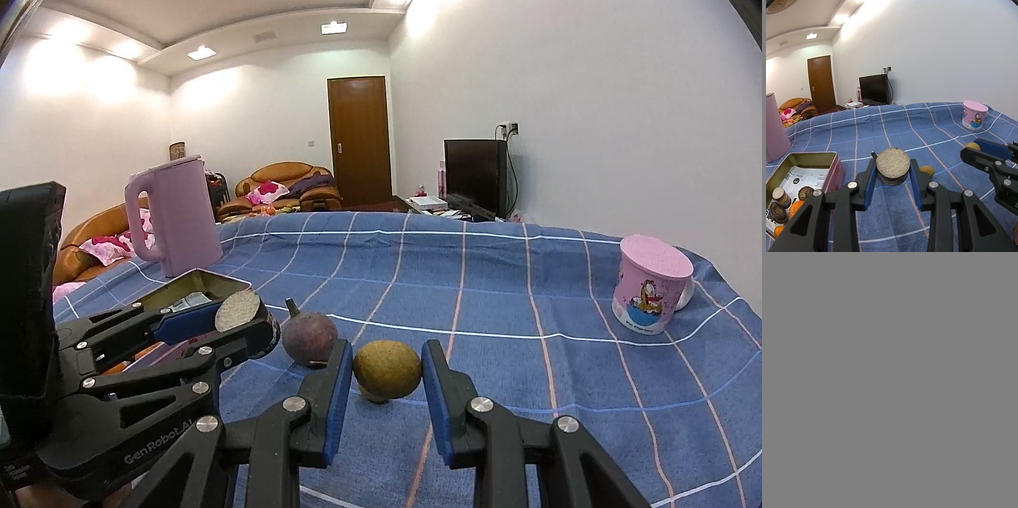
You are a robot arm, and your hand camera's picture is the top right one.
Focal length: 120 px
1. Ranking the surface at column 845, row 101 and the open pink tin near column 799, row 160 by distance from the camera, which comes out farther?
The surface at column 845, row 101 lies farther out.
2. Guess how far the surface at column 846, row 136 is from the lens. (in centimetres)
35.3 cm from the camera.
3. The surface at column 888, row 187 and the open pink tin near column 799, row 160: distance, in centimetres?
It's about 22.5 cm.
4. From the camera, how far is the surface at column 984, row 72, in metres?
It's roughly 0.702 m from the lens.
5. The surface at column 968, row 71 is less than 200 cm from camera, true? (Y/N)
Y.
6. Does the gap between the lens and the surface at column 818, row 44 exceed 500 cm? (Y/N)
N.
